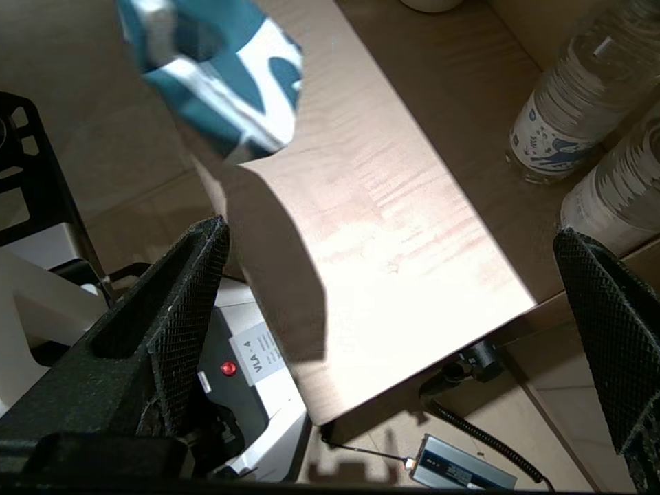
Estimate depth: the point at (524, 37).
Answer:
Approx. 44.6 centimetres
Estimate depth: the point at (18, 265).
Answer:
Approx. 36.9 centimetres
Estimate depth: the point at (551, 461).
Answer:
Approx. 98.8 centimetres
